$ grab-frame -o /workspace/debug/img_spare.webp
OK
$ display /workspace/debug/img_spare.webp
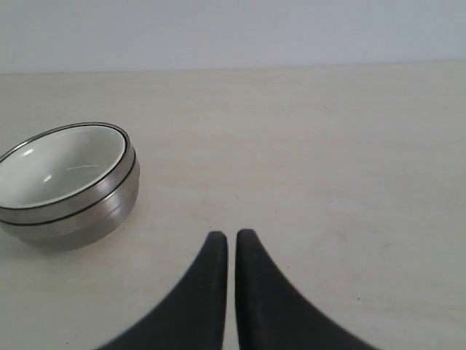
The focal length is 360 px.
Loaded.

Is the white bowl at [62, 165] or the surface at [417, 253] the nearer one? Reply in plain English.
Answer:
The surface at [417, 253] is the nearer one.
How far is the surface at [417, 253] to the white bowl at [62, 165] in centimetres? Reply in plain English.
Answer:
My estimate is 36.5 cm.
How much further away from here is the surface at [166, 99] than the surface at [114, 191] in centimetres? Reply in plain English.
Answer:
My estimate is 30.9 cm.
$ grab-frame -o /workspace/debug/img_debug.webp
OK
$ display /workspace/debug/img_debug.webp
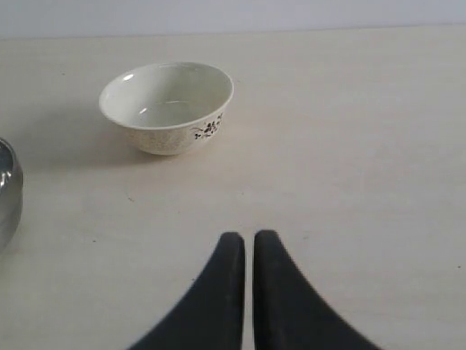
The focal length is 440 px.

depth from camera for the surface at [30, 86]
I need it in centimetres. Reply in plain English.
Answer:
Close to 55.0 cm.
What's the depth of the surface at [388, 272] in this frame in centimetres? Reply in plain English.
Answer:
The surface at [388, 272] sits about 31.5 cm away.
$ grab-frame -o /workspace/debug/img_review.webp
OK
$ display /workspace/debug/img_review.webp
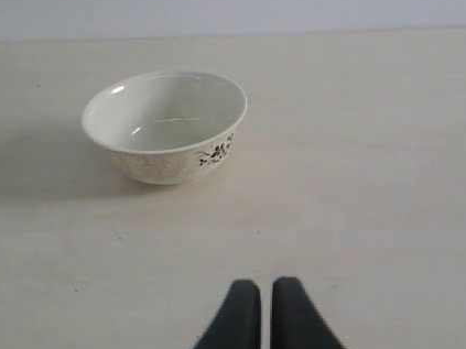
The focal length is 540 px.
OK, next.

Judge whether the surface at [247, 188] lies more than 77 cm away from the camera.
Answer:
No
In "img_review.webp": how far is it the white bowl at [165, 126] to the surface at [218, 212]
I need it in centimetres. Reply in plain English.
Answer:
Best guess: 11.5 cm.
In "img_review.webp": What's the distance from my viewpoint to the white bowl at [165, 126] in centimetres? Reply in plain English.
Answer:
Close to 47.7 cm.
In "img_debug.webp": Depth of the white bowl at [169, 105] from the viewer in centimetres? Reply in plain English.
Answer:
Looks like 47.3 cm.
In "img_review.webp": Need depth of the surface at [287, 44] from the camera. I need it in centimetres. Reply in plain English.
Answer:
Around 64.4 cm.
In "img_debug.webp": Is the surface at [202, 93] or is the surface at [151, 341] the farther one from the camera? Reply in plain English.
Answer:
The surface at [202, 93].
